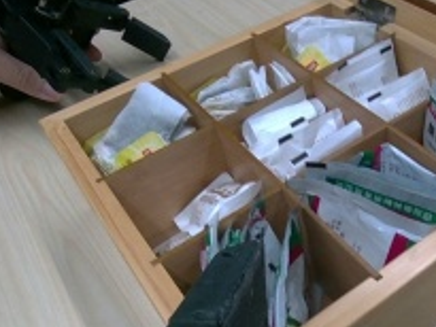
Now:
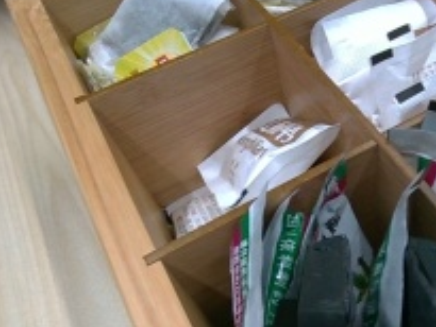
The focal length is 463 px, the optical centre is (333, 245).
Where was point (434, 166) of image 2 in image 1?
[317, 198]
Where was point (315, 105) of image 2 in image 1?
[248, 171]
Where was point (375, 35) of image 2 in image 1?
[283, 125]
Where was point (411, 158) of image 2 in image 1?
[302, 195]
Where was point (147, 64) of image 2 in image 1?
[137, 155]
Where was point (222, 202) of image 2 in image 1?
[192, 233]
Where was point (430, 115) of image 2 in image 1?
[307, 170]
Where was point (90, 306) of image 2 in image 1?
[102, 323]
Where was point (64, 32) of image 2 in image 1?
[78, 139]
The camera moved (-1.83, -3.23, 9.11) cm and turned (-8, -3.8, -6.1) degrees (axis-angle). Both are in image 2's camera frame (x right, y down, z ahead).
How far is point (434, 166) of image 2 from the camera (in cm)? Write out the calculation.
Same point in image 1: (317, 198)
Lens distortion: small
Without the rotation = (317, 198) rotated by (8, 3.8, 6.1) degrees = (356, 132)
Disparity in x = 356 - 434 = -78 px
Pixels from centre = 356 - 333 = 23 px
Depth = (focal length × move right - pixels from centre × move ahead) / disparity = (463 × (-1.83) - 23 × 9.11) / (-78) = (-847.29 - 209.53) / (-78) = -1056.82 / (-78) = 13.5 cm
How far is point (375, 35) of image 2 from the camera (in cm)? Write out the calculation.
Same point in image 1: (283, 125)
Lens distortion: small
Without the rotation = (283, 125) rotated by (8, 3.8, 6.1) degrees = (329, 50)
Disparity in x = 329 - 375 = -46 px
Pixels from centre = 329 - 333 = -4 px
Depth = (focal length × move right - pixels from centre × move ahead) / disparity = (463 × (-1.83) - (-4) × 9.11) / (-46) = (-847.29 - (-36.44)) / (-46) = -810.85 / (-46) = 17.6 cm
